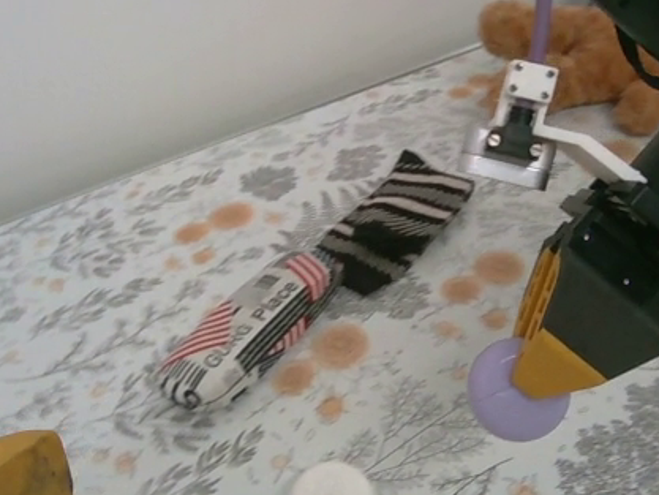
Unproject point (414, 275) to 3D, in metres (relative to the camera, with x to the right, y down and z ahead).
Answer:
(0.070, 0.023, 0.507)

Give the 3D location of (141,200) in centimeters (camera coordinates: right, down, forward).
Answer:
(-18.8, -4.8, 63.1)

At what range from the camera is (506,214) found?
551 millimetres

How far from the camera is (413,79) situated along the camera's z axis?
0.766m

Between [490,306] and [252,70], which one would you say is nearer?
[490,306]

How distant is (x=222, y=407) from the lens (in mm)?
432

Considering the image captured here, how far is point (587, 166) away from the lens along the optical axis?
0.273 meters

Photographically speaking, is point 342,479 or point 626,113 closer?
point 342,479

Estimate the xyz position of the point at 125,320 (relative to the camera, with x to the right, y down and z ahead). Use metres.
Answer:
(-0.162, 0.058, 0.507)

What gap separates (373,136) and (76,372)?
37.7 cm

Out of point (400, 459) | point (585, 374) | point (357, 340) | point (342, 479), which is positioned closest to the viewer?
point (585, 374)

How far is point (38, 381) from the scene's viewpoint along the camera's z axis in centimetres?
46.8

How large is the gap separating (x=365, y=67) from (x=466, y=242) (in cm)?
37.3

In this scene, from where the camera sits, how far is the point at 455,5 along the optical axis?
2.732 feet

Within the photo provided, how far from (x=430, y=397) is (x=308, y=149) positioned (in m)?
0.336

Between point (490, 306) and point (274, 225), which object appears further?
point (274, 225)

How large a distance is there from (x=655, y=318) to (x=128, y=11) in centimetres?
57.3

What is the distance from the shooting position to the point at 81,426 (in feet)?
1.426

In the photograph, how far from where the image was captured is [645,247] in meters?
0.254

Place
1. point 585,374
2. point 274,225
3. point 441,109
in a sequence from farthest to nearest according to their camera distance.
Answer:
1. point 441,109
2. point 274,225
3. point 585,374

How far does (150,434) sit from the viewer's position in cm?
42.3

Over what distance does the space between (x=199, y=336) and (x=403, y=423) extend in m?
0.154

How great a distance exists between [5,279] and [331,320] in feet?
0.983
